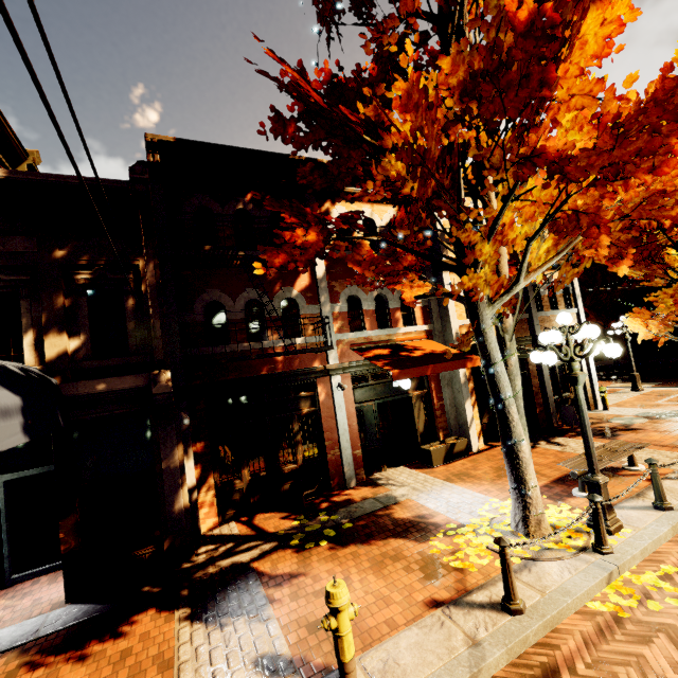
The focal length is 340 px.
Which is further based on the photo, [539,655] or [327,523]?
[327,523]

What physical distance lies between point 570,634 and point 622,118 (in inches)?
233

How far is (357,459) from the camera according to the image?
381 inches

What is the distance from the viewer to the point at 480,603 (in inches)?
175

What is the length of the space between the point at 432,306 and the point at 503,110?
7853 millimetres

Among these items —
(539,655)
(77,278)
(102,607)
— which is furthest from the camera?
(77,278)

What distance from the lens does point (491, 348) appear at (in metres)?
5.77

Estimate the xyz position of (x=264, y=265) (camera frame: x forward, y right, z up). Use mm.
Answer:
(9242, -2036, 2007)

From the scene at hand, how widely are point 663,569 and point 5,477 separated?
11.4m

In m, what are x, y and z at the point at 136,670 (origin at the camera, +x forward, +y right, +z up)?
(4.23, -2.53, -4.13)

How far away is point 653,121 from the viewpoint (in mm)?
3576

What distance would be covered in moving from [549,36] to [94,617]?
943cm

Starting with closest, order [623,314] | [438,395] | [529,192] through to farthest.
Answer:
1. [529,192]
2. [438,395]
3. [623,314]

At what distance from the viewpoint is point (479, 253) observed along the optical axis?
5082 millimetres

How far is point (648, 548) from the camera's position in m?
5.13

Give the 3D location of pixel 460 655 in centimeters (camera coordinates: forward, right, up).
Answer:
(374, 134, -349)

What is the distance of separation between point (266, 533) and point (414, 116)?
792 centimetres

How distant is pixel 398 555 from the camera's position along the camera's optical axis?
19.1 feet

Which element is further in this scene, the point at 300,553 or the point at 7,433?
the point at 300,553

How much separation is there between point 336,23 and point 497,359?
8.87m

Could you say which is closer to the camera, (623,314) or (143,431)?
(143,431)

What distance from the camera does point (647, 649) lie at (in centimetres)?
365

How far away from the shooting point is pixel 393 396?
10.6 m
